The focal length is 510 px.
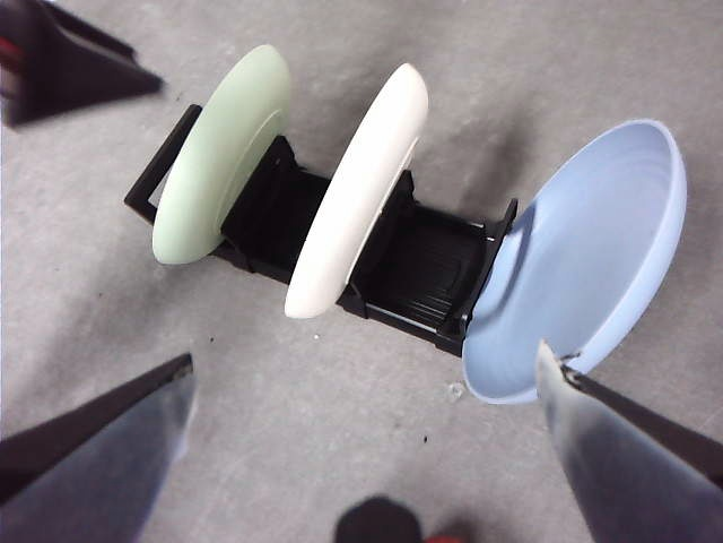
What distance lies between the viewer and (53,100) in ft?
0.73

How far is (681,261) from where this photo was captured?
40.3 centimetres

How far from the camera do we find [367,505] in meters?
0.38

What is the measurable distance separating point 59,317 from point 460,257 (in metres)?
0.41

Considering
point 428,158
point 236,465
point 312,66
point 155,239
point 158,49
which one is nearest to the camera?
point 155,239

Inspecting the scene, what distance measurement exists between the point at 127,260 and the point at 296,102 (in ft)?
0.82

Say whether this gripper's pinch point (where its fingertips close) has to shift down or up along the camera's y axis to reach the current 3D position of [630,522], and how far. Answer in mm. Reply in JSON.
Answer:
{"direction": "down", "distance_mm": 21}

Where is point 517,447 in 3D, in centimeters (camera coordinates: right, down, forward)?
(10.8, 13.1, 37.6)

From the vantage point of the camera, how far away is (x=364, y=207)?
0.30m

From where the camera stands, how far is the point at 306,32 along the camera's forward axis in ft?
2.04

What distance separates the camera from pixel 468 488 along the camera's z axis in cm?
37.2

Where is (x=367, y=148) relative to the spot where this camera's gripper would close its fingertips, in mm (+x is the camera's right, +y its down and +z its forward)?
(-1, -94, 151)

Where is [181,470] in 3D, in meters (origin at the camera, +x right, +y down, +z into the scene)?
(-0.156, 0.165, 0.423)

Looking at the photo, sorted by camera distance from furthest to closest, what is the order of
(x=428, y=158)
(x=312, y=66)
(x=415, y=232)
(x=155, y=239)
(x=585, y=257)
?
(x=312, y=66) → (x=428, y=158) → (x=415, y=232) → (x=155, y=239) → (x=585, y=257)

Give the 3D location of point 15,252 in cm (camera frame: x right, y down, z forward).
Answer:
(-40.0, -1.9, 57.5)

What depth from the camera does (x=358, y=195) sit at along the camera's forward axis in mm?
289

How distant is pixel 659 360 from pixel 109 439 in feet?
1.27

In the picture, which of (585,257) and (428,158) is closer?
(585,257)

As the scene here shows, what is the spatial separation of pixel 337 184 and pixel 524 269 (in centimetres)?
19.8

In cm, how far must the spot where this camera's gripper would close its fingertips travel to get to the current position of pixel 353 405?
29.4

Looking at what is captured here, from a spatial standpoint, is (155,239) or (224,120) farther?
(155,239)

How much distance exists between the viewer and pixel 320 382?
429 mm

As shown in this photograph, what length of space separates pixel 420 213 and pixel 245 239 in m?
0.16

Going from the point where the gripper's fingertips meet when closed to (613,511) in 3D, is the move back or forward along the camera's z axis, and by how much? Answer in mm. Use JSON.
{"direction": "back", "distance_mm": 34}

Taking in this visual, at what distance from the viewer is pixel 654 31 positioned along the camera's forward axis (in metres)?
0.50

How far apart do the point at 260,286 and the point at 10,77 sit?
29.3 cm
